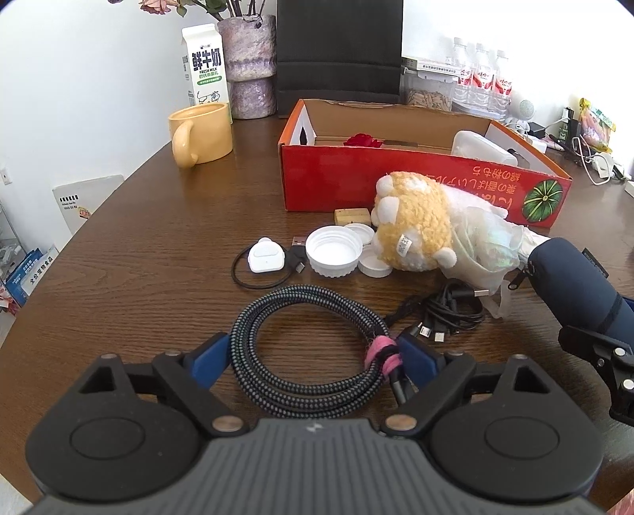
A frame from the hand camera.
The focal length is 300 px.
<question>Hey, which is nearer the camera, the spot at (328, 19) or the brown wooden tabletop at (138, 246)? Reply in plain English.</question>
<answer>Of the brown wooden tabletop at (138, 246) and the spot at (328, 19), the one nearer the lens is the brown wooden tabletop at (138, 246).</answer>
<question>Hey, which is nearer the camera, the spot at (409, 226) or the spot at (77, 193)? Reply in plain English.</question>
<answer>Of the spot at (77, 193) and the spot at (409, 226), the one nearer the lens is the spot at (409, 226).</answer>
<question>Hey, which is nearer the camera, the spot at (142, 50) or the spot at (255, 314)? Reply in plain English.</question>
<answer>Of the spot at (255, 314) and the spot at (142, 50), the one nearer the lens is the spot at (255, 314).</answer>
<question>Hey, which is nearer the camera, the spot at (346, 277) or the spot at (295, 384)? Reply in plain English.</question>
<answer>Of the spot at (295, 384) and the spot at (346, 277), the one nearer the lens is the spot at (295, 384).</answer>
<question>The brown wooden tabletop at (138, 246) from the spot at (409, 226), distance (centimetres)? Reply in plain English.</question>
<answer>From the brown wooden tabletop at (138, 246) to the spot at (409, 226) it is 24.8 centimetres.</answer>
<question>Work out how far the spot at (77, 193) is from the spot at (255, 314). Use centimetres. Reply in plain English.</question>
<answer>The estimated distance from the spot at (255, 314) to the spot at (77, 193) is 112.2 centimetres.</answer>
